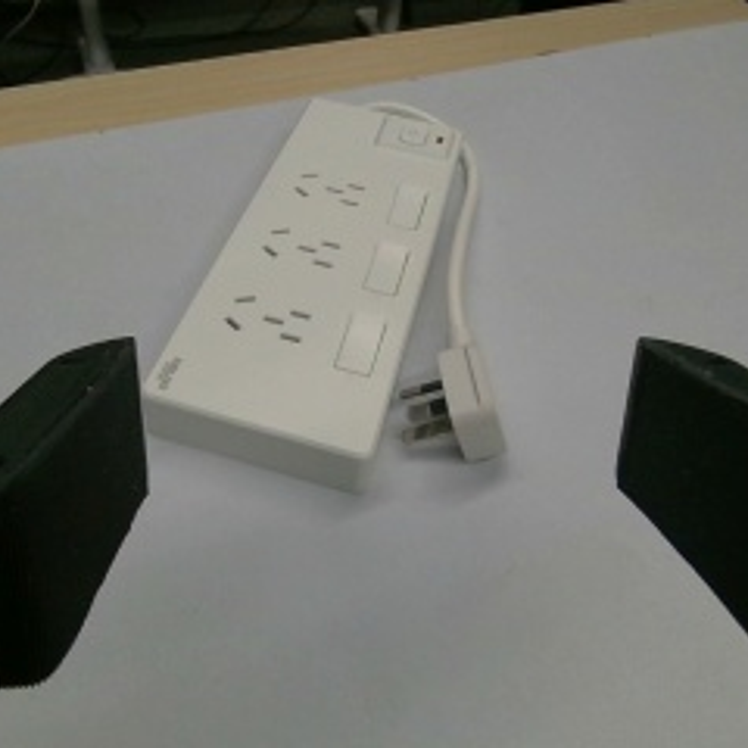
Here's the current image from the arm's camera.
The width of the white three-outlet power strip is 86 millimeters.
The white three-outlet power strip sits 276 millimeters from the camera.
